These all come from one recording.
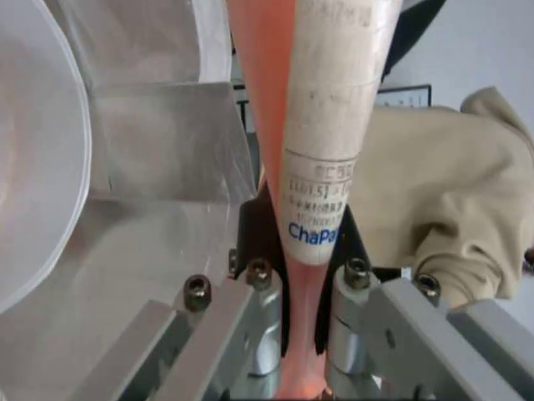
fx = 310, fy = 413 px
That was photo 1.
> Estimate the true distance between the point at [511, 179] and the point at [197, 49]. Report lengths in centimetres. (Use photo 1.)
70.9 centimetres.
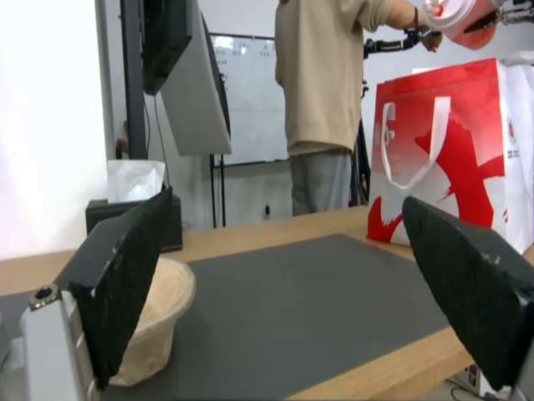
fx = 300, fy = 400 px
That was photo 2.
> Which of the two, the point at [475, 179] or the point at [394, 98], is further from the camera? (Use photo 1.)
The point at [394, 98].
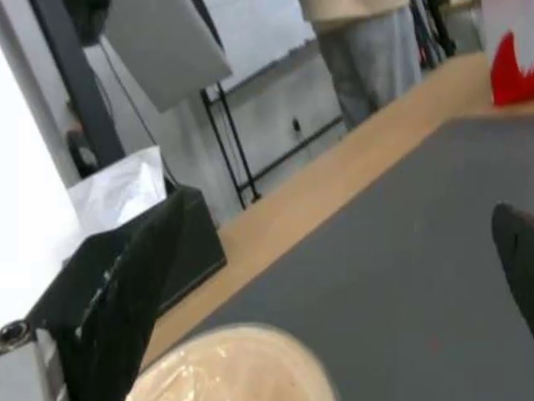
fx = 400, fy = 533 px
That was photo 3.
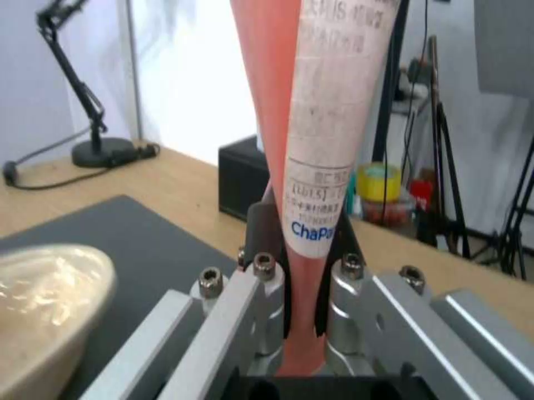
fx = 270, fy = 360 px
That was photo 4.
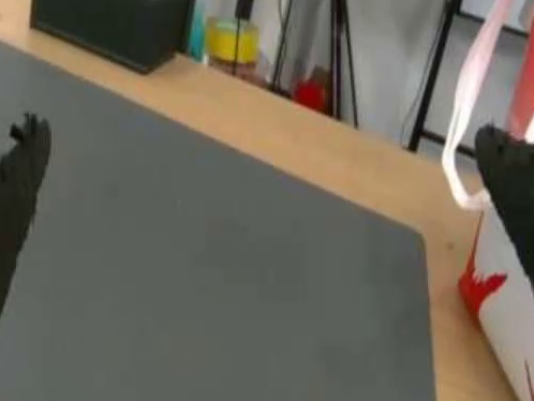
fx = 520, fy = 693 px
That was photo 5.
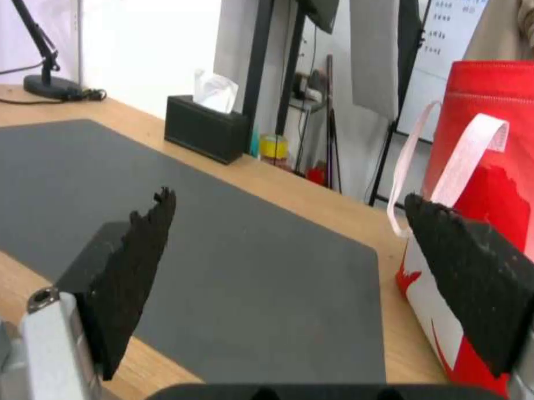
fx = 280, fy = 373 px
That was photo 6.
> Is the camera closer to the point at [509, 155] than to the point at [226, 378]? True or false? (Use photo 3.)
False.
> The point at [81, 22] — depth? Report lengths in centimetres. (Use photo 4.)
83.9 centimetres.
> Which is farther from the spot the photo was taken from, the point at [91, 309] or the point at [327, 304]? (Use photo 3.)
The point at [327, 304].
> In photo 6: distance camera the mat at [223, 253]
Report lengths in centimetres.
44.7 centimetres.
